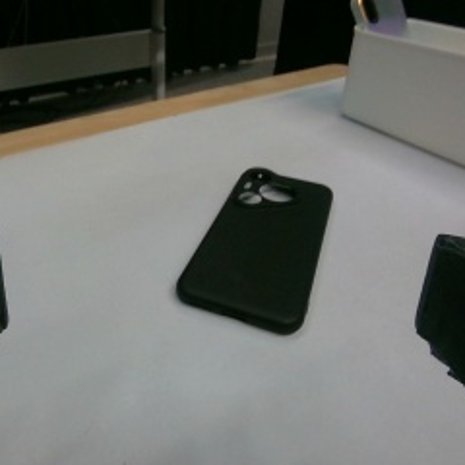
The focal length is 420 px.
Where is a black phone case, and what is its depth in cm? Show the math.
Location: (248, 276)
Edge pixels: (210, 229), (315, 264)
Apparent size = sqrt((315 - 210)^2 + (264 - 229)^2) = 111 px
Actual size ≈ 7.4 cm
Depth = focal length * actual size / apparent size = 420 * 7.4 / 111 = 28.0 cm
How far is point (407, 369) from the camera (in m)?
0.221
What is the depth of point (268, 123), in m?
0.468
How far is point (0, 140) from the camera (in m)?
0.464
